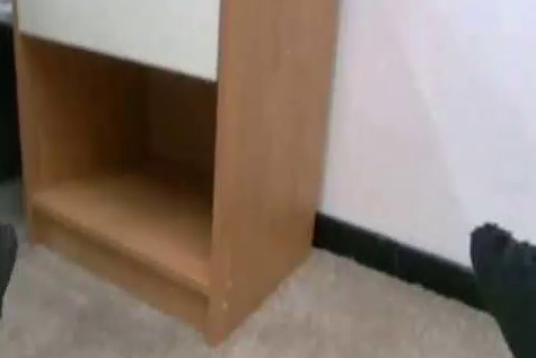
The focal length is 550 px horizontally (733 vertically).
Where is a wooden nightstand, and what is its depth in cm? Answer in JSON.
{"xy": [175, 0], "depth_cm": 66.1}
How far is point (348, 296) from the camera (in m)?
0.875
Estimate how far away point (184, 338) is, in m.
0.776
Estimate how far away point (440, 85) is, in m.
0.824
